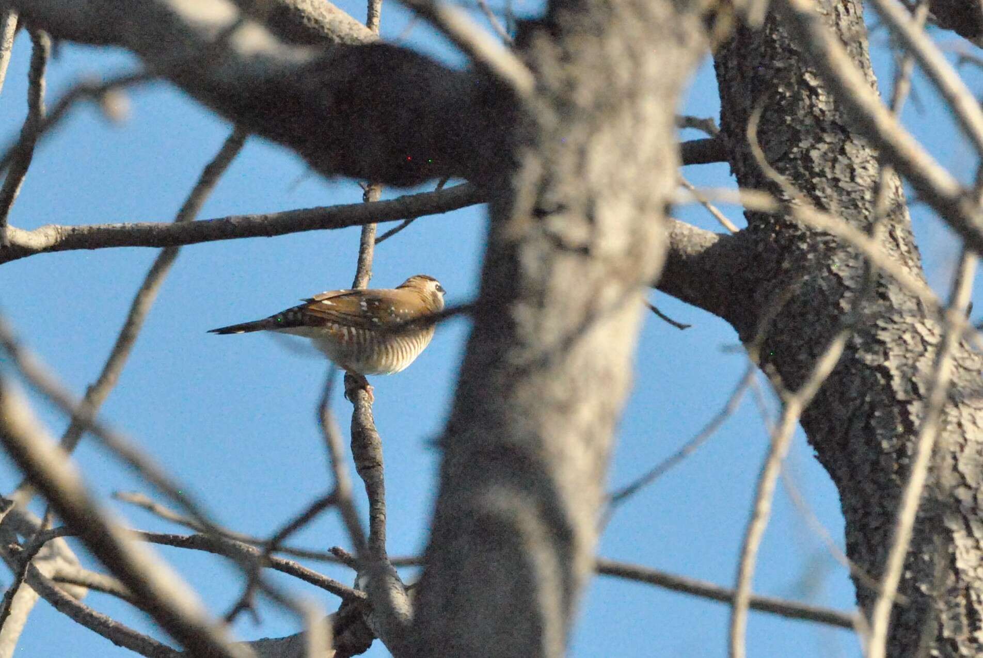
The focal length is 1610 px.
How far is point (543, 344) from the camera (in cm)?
24.1
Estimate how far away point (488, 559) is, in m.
0.238
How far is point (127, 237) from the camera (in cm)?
32.4
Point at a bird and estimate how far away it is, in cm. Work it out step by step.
Pixel: (362, 325)
Endpoints: (208, 331), (434, 319)
Apparent size = sqrt((434 - 208)^2 + (331 - 319)^2) = 226 px
Physical size ≈ 7.4 cm
Distance from the camera = focal length * physical size / apparent size = 1610 * 7.4 / 226 = 52.7 cm
